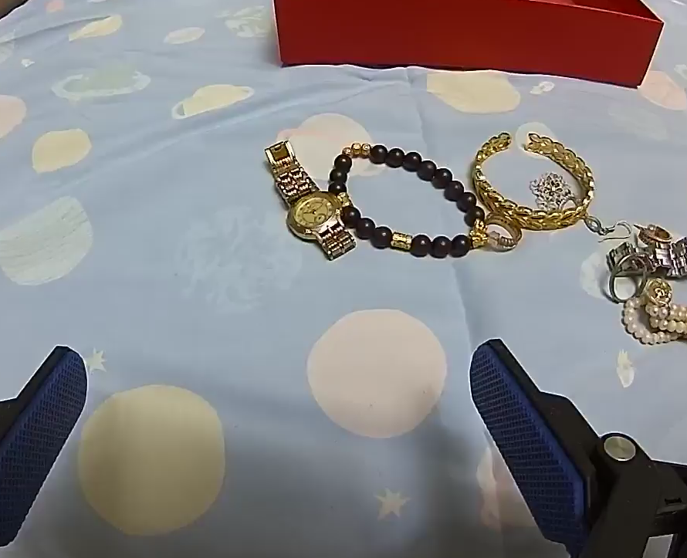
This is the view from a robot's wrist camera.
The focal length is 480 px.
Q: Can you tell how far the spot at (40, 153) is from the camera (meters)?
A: 0.216 m
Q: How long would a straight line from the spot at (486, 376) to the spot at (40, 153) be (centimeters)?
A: 24.2 cm
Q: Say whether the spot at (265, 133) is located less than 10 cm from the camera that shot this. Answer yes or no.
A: no
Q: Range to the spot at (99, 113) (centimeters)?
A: 23.4 cm
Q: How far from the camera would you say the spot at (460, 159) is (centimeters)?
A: 21.5 cm
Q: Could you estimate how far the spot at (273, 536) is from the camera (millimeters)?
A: 129 mm
